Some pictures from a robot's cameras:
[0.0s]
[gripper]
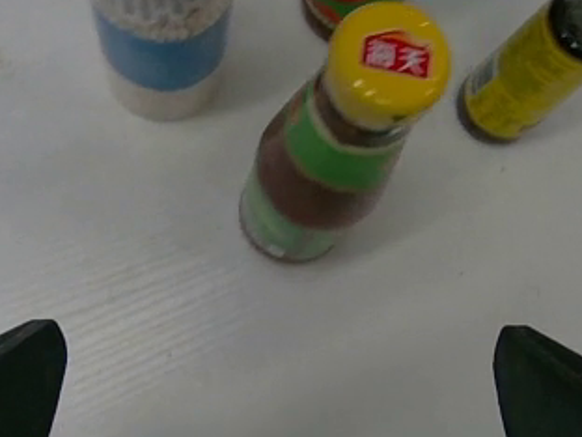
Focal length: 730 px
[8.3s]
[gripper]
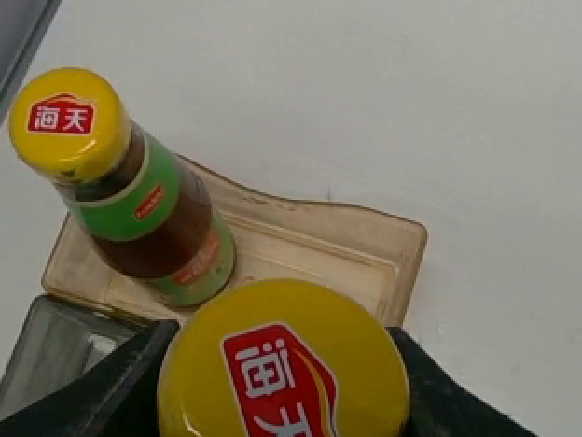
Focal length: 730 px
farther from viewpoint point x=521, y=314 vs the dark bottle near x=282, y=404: Point x=521, y=314.
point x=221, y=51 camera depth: 43.6 cm.
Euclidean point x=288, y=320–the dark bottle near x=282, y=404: 1.4 cm.
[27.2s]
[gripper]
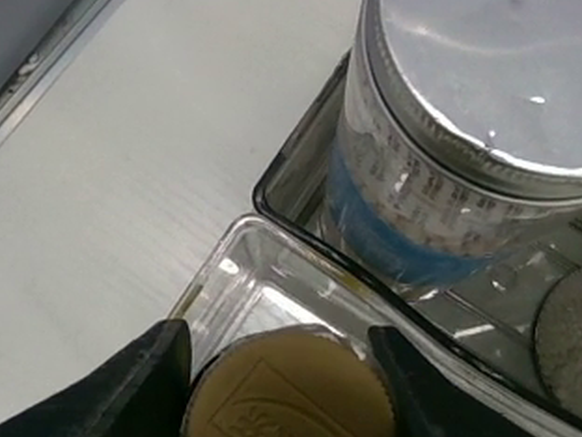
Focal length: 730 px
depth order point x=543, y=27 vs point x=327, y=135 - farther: Point x=327, y=135.
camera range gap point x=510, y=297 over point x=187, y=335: 10.3 cm.
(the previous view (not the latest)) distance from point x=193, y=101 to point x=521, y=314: 21.9 cm.
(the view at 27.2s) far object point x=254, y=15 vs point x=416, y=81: Point x=254, y=15.
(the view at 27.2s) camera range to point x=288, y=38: 27.7 cm.
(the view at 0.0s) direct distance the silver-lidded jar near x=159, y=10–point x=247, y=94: 12.0 cm.
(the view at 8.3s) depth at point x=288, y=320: 11.1 cm.
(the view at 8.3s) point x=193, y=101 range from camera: 42.7 cm.
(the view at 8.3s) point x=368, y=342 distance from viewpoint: 10.9 cm.
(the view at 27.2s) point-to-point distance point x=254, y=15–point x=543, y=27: 18.5 cm.
